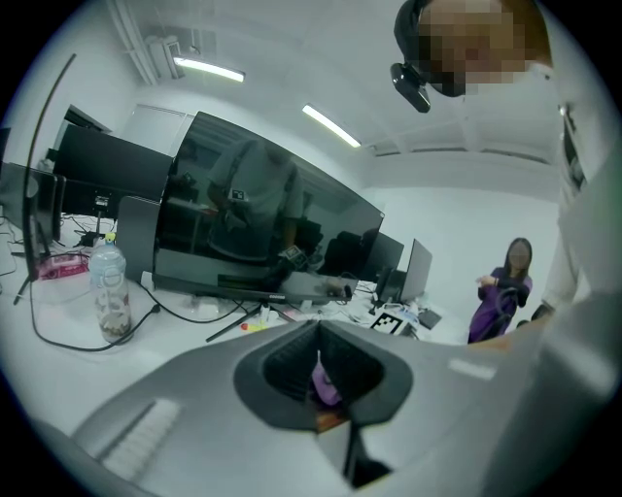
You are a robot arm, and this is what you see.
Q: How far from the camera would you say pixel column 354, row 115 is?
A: 232.3 centimeters
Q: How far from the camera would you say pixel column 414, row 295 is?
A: 97.2 centimeters
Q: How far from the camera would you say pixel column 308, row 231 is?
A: 38.2 centimeters
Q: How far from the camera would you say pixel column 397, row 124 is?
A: 216.5 centimeters
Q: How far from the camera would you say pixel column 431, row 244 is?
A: 229.7 centimeters
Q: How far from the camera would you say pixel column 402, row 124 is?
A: 210.3 centimeters
